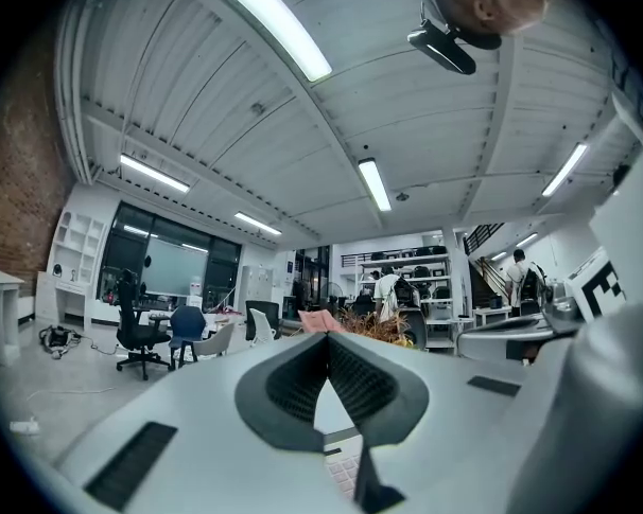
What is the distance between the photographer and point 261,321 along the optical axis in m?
1.62

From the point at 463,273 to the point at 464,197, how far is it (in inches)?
119.76

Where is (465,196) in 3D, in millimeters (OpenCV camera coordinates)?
(2678, -1125, 2274)

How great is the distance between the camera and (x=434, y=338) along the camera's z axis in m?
2.58

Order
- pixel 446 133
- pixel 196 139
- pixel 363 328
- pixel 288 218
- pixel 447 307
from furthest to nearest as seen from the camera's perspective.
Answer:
pixel 288 218 → pixel 447 307 → pixel 196 139 → pixel 446 133 → pixel 363 328

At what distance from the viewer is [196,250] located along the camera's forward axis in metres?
3.45

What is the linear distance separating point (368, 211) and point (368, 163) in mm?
1645

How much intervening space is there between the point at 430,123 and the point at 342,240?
3.17 meters

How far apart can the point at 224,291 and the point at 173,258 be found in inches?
60.17

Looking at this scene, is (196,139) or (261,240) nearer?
(196,139)

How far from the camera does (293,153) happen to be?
1837 mm

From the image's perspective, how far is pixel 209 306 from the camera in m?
3.48

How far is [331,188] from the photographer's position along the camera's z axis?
2.51 meters

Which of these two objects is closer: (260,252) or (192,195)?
(192,195)

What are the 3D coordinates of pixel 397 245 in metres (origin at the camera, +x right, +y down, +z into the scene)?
(2.847, -0.436, 5.667)

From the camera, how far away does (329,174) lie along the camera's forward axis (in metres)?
2.20

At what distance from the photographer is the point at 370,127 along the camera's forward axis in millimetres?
1421

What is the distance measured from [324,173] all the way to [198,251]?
3.58 meters

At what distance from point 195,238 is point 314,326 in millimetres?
3626

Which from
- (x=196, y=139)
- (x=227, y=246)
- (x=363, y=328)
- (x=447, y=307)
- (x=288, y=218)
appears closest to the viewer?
(x=363, y=328)

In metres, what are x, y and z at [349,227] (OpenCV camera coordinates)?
(0.704, -0.745, 3.928)

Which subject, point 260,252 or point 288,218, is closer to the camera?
point 288,218

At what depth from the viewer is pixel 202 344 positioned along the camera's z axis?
100.0cm
